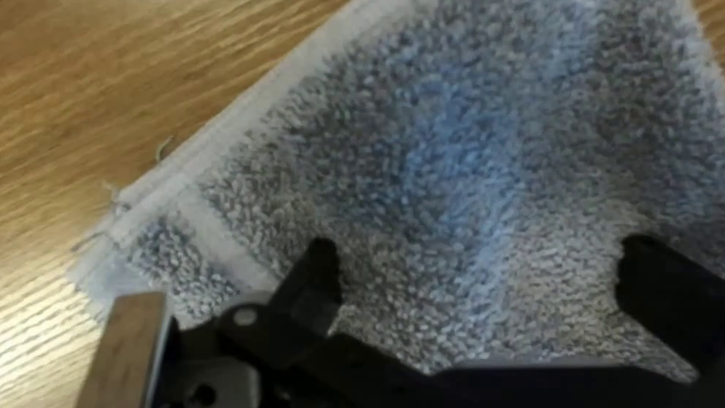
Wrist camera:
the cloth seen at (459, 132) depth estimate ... 14 centimeters
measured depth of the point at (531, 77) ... 13 centimeters
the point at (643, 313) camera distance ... 14 centimeters
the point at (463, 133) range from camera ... 14 centimeters
